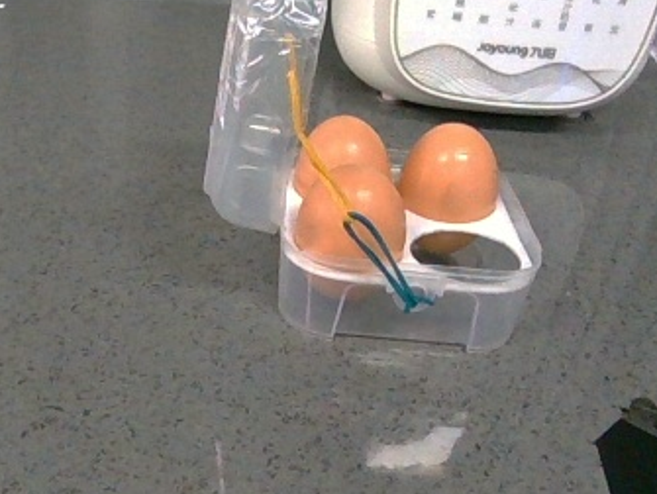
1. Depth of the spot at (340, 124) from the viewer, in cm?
33.5
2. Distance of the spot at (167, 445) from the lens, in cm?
24.6
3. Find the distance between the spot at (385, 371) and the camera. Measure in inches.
11.6
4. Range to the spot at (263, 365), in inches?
11.3
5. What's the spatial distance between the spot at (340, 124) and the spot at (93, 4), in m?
0.457
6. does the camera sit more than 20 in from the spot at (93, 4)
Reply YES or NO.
YES.
